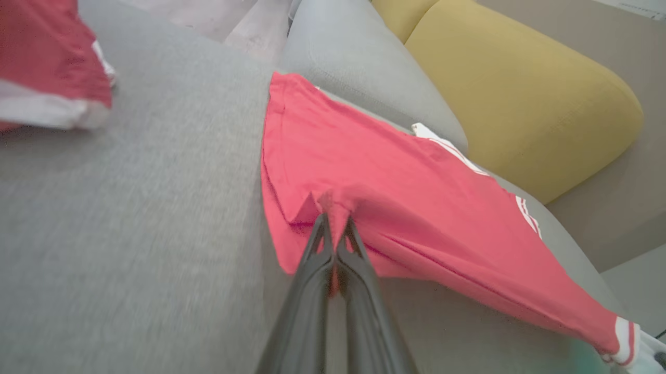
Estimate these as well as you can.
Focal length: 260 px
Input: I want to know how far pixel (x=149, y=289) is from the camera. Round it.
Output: 13 centimetres.
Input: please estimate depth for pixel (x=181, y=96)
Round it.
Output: 22 centimetres.
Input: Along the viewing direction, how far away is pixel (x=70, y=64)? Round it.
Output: 13 centimetres.
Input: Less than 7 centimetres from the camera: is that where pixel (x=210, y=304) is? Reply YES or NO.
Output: NO.
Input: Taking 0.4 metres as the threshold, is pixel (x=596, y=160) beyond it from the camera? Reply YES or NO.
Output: YES.
